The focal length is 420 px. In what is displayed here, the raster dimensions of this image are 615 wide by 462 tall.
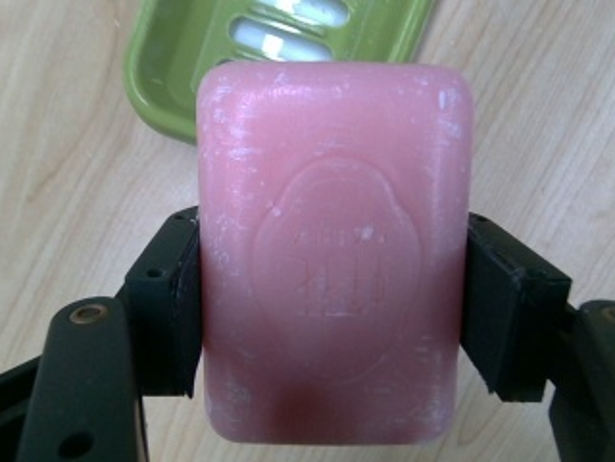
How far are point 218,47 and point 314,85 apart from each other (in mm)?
106

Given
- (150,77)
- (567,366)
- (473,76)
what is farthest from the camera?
(473,76)

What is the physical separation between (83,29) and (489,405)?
24.0cm

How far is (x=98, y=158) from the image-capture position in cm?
17.8

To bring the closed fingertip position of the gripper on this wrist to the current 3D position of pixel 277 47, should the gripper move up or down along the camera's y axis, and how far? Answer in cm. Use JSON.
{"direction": "up", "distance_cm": 7.4}

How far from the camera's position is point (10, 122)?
0.176 meters

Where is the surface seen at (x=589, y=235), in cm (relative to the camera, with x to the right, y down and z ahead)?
(11.6, 0.2, 17.8)

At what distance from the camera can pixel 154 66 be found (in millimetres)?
145

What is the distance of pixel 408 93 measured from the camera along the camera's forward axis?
0.073 metres

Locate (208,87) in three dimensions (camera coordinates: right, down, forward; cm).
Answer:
(-1.8, -2.6, 7.4)

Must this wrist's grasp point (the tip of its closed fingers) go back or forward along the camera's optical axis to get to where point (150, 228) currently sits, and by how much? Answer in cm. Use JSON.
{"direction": "forward", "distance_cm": 7.0}

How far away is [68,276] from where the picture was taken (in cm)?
18.6

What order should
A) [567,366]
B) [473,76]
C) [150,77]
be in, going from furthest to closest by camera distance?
[473,76]
[150,77]
[567,366]

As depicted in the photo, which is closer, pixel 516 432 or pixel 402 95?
pixel 402 95

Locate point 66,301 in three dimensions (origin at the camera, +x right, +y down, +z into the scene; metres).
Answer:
(-0.113, 0.033, 0.188)

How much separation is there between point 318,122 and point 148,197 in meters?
0.129

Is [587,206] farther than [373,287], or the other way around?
[587,206]

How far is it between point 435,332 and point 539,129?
131mm

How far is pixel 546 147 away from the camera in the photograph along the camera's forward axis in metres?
0.174

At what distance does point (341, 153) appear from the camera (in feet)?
0.241

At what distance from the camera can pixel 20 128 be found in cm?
17.6

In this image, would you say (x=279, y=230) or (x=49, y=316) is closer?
(x=279, y=230)

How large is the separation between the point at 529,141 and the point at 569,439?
0.135 meters

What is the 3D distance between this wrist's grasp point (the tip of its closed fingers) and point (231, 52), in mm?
94

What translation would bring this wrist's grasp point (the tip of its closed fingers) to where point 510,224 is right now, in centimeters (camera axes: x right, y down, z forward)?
(8.1, -0.5, 6.7)

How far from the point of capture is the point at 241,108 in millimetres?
73

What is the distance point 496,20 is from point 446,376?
5.89 inches
